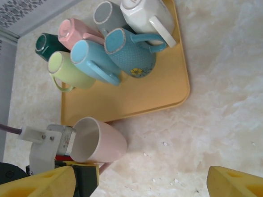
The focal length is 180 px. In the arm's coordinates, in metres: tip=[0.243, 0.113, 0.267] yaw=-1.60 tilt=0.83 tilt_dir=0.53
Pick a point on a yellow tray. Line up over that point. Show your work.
Yellow tray: pixel (144, 93)
Where the gripper would land: (213, 156)
Gap right in the image ≈ -0.133 m
Gap up in the image ≈ 0.137 m
Image right, in the arm's axes = (cos(yaw), sin(yaw)) = (cos(-1.60), sin(-1.60)) = (-0.029, -1.000)
Image up, in the arm's axes = (-sin(yaw), cos(yaw)) = (1.000, -0.029)
Move = gap right * image right + gap up * image up = -0.133 * (-0.029, -1.000) + 0.137 * (1.000, -0.029) = (0.141, 0.129) m
New position = tip + move = (0.243, 0.113) + (0.141, 0.129) = (0.384, 0.242) m
Distance to move = sqrt(0.141^2 + 0.129^2) = 0.191 m
Already lined up (within 0.02 m)? 0.191 >= 0.02, so no
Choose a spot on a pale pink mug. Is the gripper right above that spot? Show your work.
Pale pink mug: pixel (99, 141)
Where the gripper would land: (213, 156)
Gap right in the image ≈ -0.164 m
Gap up in the image ≈ 0.026 m
Image right, in the arm's axes = (cos(yaw), sin(yaw)) = (cos(-1.60), sin(-1.60)) = (-0.029, -1.000)
Image up, in the arm's axes = (-sin(yaw), cos(yaw)) = (1.000, -0.029)
Move = gap right * image right + gap up * image up = -0.164 * (-0.029, -1.000) + 0.026 * (1.000, -0.029) = (0.031, 0.163) m
New position = tip + move = (0.243, 0.113) + (0.031, 0.163) = (0.274, 0.276) m
Distance to move = sqrt(0.031^2 + 0.163^2) = 0.166 m
Lined up (within 0.02 m)? 0.166 >= 0.02, so no
